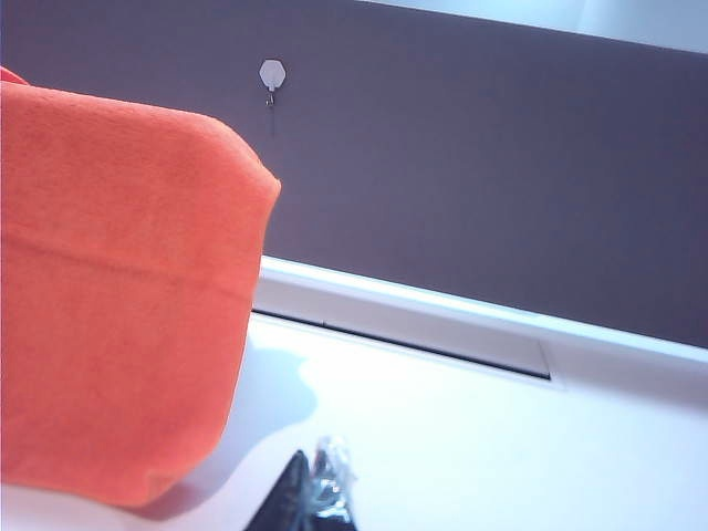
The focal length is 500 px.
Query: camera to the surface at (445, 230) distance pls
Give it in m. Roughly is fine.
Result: Approx. 0.63 m.
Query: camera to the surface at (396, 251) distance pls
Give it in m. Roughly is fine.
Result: Approx. 0.65 m.
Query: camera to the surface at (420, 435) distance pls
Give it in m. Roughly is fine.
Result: Approx. 0.41 m.
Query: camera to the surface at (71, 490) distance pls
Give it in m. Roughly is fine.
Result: Approx. 0.31 m.
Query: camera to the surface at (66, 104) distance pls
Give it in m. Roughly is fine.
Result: Approx. 0.31 m.
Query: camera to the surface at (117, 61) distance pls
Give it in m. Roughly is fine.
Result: Approx. 0.63 m.
